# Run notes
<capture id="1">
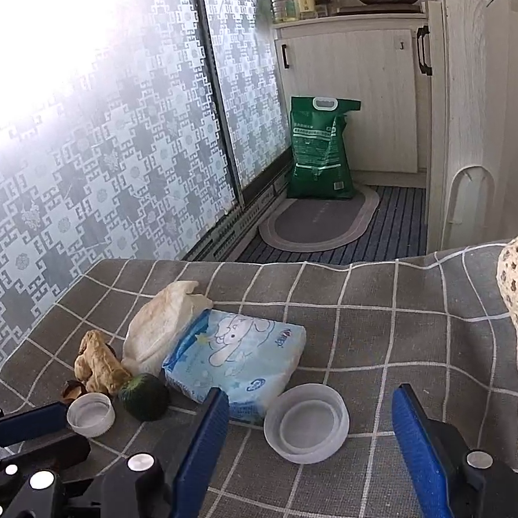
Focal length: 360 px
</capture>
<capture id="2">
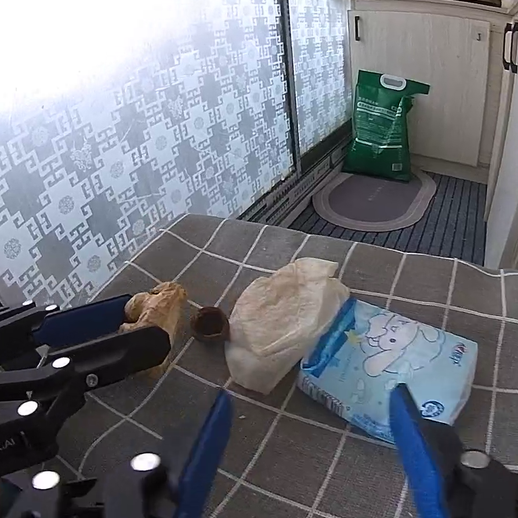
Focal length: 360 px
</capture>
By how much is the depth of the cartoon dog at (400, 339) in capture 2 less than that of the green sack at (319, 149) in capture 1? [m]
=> 1.104m
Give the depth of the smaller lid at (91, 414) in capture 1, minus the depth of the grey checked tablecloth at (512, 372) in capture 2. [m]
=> 0.026m
